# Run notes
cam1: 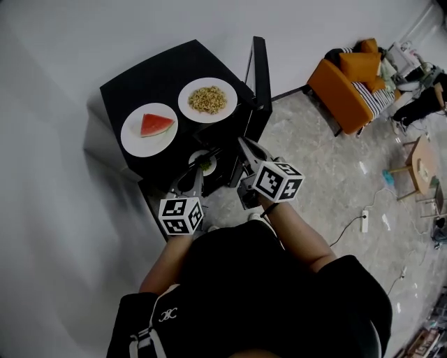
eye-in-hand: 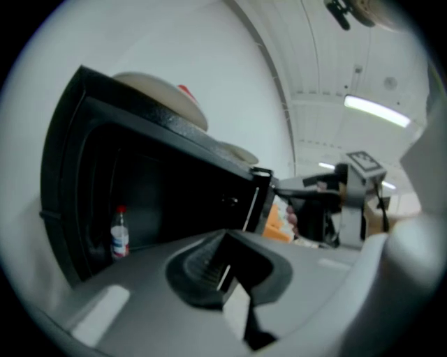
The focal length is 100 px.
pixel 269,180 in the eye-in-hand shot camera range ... 28 cm
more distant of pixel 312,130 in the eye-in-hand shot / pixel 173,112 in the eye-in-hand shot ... pixel 312,130 in the eye-in-hand shot
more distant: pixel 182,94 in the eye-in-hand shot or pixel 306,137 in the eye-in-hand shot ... pixel 306,137 in the eye-in-hand shot
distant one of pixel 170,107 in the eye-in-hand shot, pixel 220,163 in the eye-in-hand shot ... pixel 220,163 in the eye-in-hand shot
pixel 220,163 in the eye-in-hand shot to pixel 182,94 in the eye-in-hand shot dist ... 11 cm
